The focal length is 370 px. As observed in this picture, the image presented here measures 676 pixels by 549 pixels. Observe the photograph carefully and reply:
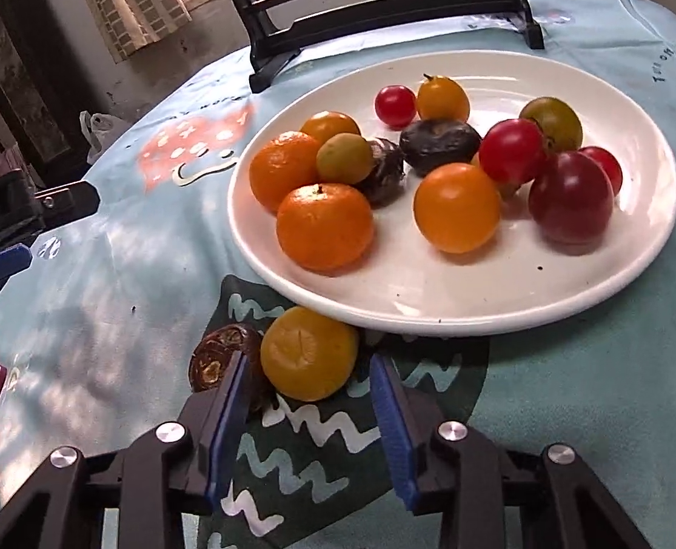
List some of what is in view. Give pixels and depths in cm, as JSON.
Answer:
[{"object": "white plate", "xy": [439, 296], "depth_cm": 15.1}, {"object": "brown passion fruit", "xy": [215, 363], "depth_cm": 15.1}, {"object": "yellow-orange fruit", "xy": [309, 354], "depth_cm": 13.5}]

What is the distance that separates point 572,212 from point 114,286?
29.2 centimetres

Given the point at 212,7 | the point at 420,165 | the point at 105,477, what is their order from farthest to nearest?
the point at 212,7, the point at 420,165, the point at 105,477

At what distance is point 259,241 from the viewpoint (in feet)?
0.576

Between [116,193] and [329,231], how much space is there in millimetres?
316

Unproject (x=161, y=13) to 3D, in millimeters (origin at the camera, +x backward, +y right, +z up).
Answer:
(-867, -543, 828)

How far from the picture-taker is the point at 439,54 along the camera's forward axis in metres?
0.261

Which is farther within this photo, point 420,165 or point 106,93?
point 106,93

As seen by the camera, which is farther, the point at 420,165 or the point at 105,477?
the point at 420,165

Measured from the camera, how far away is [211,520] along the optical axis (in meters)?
0.123

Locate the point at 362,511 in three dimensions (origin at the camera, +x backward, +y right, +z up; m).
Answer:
(-0.113, 0.010, -0.084)

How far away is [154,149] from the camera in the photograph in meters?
0.380

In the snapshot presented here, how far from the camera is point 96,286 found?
257 millimetres

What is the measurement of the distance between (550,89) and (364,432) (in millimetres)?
251

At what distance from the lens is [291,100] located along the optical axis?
35.0 cm

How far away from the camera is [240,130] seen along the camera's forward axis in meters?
0.349

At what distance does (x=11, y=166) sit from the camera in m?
1.265

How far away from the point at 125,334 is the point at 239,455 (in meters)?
0.124
